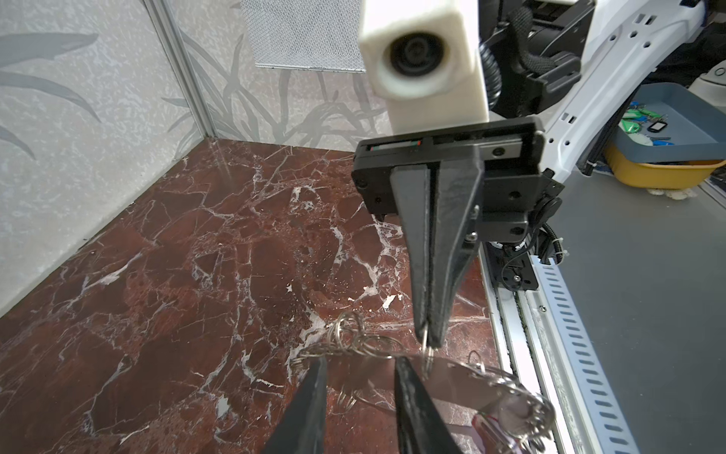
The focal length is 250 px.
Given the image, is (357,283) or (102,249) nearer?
(357,283)

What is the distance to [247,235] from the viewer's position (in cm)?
48.1

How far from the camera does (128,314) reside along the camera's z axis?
37.4 cm

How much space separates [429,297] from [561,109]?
0.353 meters

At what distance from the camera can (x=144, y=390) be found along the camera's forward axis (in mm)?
311

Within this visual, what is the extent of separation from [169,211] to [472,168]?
1.969 ft

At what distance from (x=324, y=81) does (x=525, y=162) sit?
0.625 metres

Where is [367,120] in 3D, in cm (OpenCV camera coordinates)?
(1.6, -26.9, 69.6)

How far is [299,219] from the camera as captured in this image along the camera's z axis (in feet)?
1.679

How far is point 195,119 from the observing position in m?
0.735

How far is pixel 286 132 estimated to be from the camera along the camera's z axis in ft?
2.472

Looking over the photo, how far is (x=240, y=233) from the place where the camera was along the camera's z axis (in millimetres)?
484

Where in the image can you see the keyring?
(456,387)

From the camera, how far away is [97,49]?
1.620 feet

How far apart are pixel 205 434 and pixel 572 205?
72.1 centimetres

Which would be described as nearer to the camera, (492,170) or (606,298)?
(492,170)

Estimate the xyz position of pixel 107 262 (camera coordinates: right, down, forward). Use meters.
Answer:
(-0.435, 0.059, 0.436)

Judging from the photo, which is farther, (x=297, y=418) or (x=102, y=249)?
(x=102, y=249)
